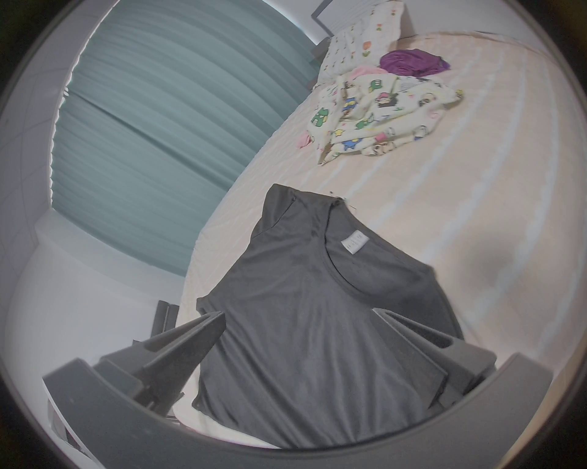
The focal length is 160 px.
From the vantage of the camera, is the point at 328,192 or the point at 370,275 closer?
the point at 370,275

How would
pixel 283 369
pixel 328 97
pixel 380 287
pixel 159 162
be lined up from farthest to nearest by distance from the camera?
pixel 159 162, pixel 328 97, pixel 283 369, pixel 380 287

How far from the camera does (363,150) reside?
0.822 feet

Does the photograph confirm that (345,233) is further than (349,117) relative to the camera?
No

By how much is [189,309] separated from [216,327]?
80.9 cm

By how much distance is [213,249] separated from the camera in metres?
0.735

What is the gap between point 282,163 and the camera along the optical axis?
563 mm

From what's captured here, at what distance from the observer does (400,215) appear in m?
0.174

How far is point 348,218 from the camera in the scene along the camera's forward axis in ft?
0.753

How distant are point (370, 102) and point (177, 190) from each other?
180.8 centimetres

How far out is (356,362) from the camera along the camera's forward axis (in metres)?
0.132

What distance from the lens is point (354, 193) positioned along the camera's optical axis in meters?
0.246

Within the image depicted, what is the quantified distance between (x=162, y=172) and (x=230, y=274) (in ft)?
5.142

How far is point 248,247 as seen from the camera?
0.419 m

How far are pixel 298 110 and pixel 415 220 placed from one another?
106.4cm

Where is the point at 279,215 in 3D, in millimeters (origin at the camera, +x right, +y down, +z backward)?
(-33, -46, -371)

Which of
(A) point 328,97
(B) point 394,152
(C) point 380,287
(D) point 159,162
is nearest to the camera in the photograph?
(C) point 380,287

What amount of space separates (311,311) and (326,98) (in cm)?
48.7

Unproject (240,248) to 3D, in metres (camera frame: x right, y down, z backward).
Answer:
(-0.166, 0.043, -0.485)

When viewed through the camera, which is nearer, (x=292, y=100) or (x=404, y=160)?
(x=404, y=160)

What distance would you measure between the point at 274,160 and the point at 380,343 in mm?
711

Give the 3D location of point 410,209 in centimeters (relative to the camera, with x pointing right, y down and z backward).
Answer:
(14.4, -3.0, -16.7)

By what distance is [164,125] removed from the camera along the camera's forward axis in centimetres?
99.0
